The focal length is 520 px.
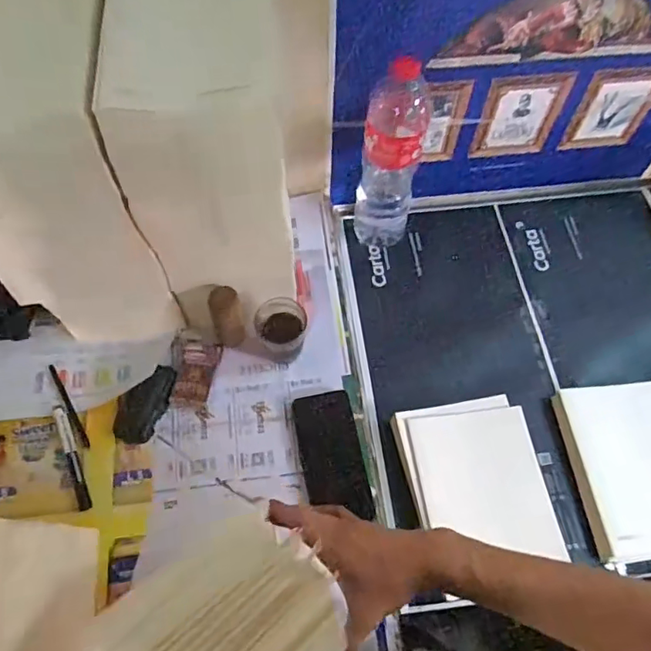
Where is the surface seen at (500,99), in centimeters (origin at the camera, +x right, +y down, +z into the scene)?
(26.4, -34.0, 79.0)

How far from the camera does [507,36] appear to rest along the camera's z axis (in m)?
0.69

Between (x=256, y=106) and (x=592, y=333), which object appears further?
(x=592, y=333)

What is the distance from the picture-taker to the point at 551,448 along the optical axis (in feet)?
2.47

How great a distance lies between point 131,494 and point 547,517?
53.1 centimetres

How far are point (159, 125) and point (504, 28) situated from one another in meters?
0.47

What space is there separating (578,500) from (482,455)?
5.92 inches

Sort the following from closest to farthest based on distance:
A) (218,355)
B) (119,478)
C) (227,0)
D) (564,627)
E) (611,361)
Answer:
(564,627), (227,0), (119,478), (218,355), (611,361)

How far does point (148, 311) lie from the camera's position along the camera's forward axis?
0.71 meters

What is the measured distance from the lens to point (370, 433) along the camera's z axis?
2.379ft

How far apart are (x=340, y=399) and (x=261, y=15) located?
48.7cm

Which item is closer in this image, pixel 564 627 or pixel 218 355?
pixel 564 627

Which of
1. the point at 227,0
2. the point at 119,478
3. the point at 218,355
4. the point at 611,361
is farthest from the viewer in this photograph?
the point at 611,361

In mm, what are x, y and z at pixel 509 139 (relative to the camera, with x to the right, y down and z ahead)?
(300, -302, 855)

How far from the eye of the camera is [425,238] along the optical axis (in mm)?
924

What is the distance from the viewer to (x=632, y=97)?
810 millimetres

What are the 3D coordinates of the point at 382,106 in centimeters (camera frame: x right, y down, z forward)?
(7.6, -29.3, 70.4)

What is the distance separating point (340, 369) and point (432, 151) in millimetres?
394

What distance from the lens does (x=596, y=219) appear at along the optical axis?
0.94m

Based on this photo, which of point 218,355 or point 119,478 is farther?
point 218,355

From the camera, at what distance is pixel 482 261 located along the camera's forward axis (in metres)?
0.91

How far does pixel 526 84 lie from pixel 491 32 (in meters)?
0.11

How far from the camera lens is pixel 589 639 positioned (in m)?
0.41
